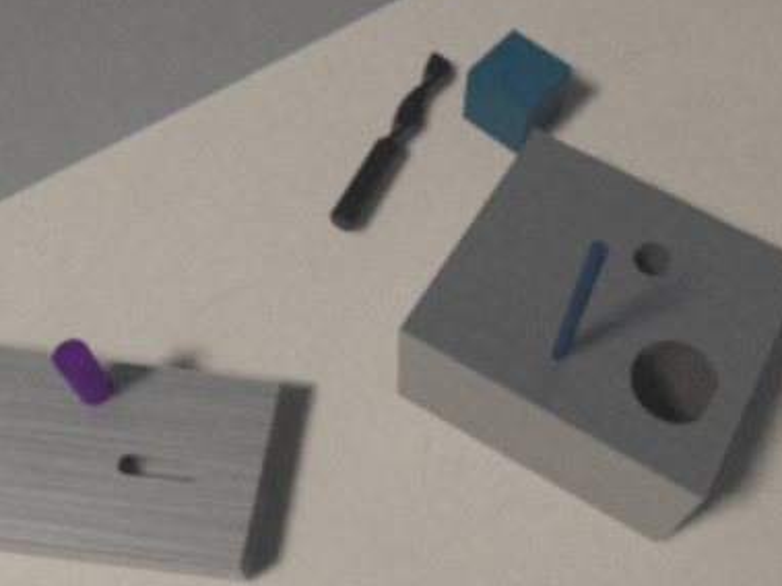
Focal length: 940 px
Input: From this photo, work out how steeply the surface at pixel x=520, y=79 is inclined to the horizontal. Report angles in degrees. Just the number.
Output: 0
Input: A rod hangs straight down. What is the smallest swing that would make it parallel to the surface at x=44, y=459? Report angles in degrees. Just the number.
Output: 90
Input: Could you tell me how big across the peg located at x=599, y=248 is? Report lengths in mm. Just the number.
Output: 5
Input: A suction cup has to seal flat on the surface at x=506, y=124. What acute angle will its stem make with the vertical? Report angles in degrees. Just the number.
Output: 90
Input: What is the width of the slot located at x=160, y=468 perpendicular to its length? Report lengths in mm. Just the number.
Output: 7
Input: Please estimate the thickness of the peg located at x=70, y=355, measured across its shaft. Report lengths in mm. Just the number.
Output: 11
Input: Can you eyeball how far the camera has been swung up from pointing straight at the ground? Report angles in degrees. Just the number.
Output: 27
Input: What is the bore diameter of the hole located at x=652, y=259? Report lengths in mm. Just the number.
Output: 13
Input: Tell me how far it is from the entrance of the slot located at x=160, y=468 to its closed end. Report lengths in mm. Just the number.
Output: 10
